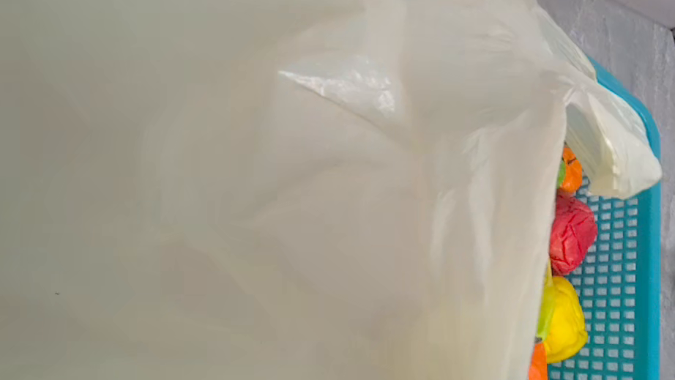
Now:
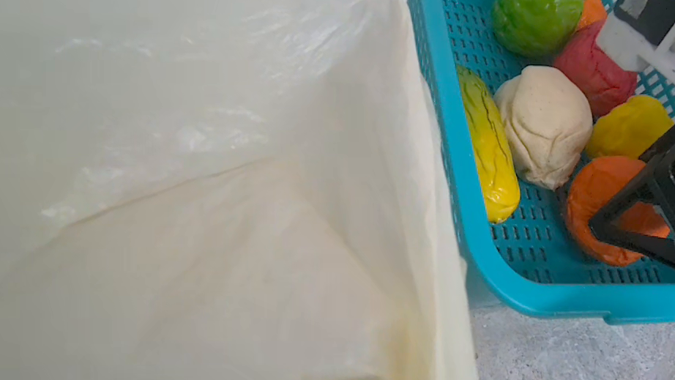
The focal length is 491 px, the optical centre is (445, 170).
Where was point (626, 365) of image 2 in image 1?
out of view
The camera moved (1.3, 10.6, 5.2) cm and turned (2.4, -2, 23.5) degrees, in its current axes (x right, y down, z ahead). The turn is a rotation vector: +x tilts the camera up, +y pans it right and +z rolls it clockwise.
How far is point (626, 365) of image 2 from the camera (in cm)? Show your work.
Same point in image 1: out of view, so can't triangulate
Depth by eye ≈ 35.6 cm
